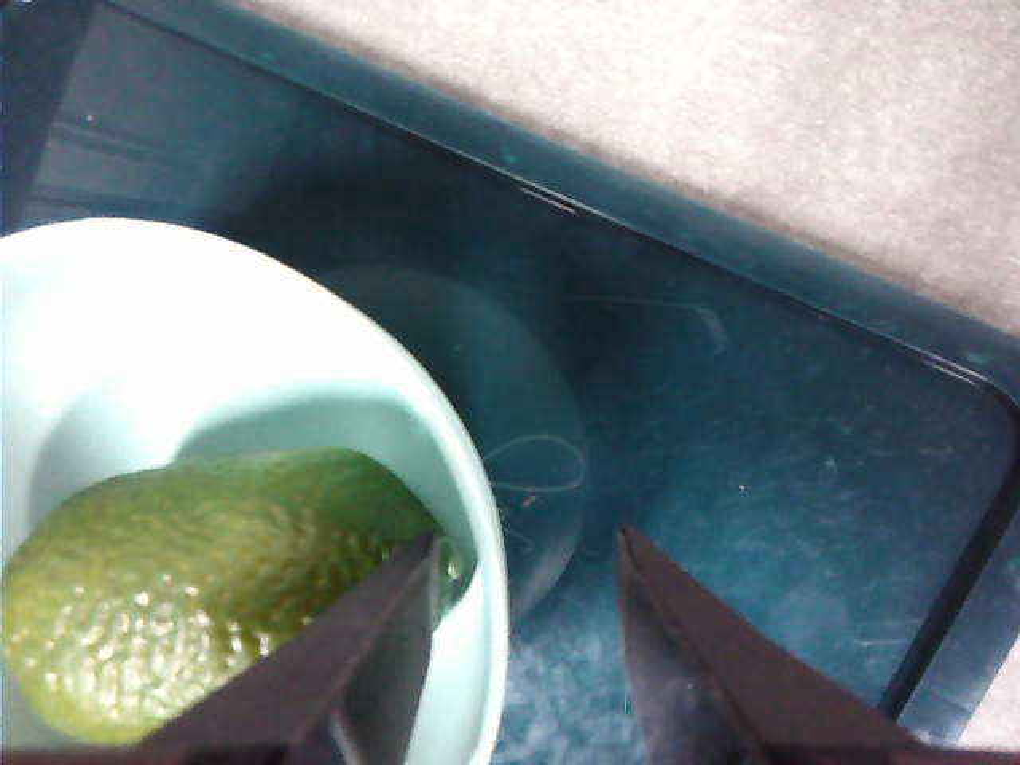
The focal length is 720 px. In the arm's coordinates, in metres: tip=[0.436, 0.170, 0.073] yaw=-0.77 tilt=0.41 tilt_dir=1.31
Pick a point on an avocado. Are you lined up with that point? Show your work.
Avocado: at (193, 592)
Where the gripper would land: (528, 552)
Offset right in the picture ≈ -0.051 m
Offset up in the picture ≈ -0.005 m
Picture right, in the arm's axes = (cos(yaw), sin(yaw)) = (cos(-0.77), sin(-0.77)) = (0.718, -0.696)
Picture up, in the arm's axes = (-sin(yaw), cos(yaw)) = (0.696, 0.718)
Move = offset right × picture right + offset up × picture up = -0.051 × (0.718, -0.696) + (-0.005) × (0.696, 0.718) = (-0.040, 0.032) m
New position = tip + move = (0.436, 0.170) + (-0.040, 0.032) = (0.396, 0.202) m
Distance to move = √((-0.040)² + 0.032²) = 0.051 m
Lined up (within 0.02 m)? 0.051 ≥ 0.02, so no
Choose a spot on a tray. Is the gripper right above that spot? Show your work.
Tray: at (717, 400)
Where the gripper would land: (528, 552)
Offset right in the picture ≈ 0.034 m
Offset up in the picture ≈ 0.026 m
Picture right, in the arm's axes = (cos(yaw), sin(yaw)) = (cos(-0.77), sin(-0.77)) = (0.718, -0.696)
Picture up, in the arm's axes = (-sin(yaw), cos(yaw)) = (0.696, 0.718)
Move = offset right × picture right + offset up × picture up = 0.034 × (0.718, -0.696) + 0.026 × (0.696, 0.718) = (0.043, -0.005) m
New position = tip + move = (0.436, 0.170) + (0.043, -0.005) = (0.479, 0.165) m
Distance to move = √(0.043² + (-0.005)²) = 0.043 m
Lined up (within 0.02 m)? 0.043 ≥ 0.02, so no
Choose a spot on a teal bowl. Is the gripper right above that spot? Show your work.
Teal bowl: at (161, 353)
Where the gripper would land: (528, 552)
Offset right in the picture ≈ -0.082 m
Offset up in the picture ≈ 0.034 m
Picture right, in the arm's axes = (cos(yaw), sin(yaw)) = (cos(-0.77), sin(-0.77)) = (0.718, -0.696)
Picture up, in the arm's axes = (-sin(yaw), cos(yaw)) = (0.696, 0.718)
Move = offset right × picture right + offset up × picture up = -0.082 × (0.718, -0.696) + 0.034 × (0.696, 0.718) = (-0.035, 0.081) m
New position = tip + move = (0.436, 0.170) + (-0.035, 0.081) = (0.401, 0.251) m
Distance to move = √((-0.035)² + 0.081²) = 0.088 m
Lined up (within 0.02 m)? 0.088 ≥ 0.02, so no
